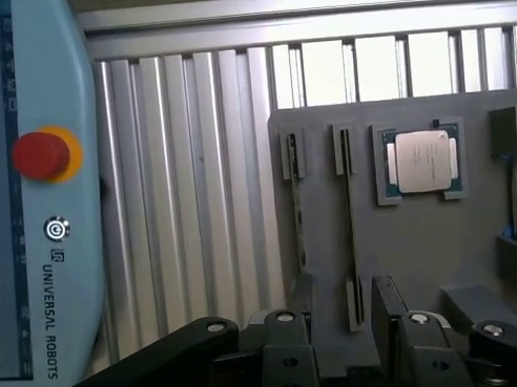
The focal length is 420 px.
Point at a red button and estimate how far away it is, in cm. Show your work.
Pixel: (40, 156)
Edges: (40, 132), (40, 179)
Span in the image = 179 - 132 = 47 px
Actual span ≈ 2.9 cm
Depth = focal length * actual span / span in the image = 420 * 2.9 / 47 = 25.9 cm
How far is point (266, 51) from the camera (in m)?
0.308
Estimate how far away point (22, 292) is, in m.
0.278
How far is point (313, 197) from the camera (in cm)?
30.5
